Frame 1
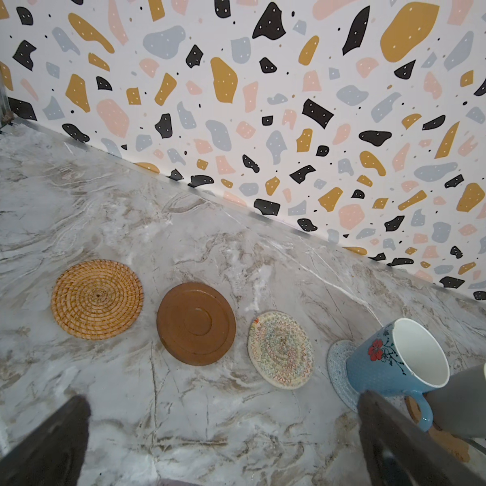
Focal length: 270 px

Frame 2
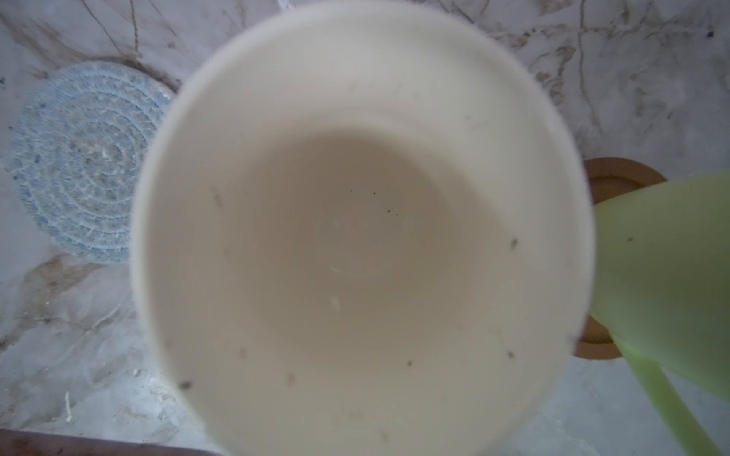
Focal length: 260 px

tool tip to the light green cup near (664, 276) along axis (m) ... 0.01
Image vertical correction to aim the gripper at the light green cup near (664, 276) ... up
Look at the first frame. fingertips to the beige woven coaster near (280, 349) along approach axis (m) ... 0.23
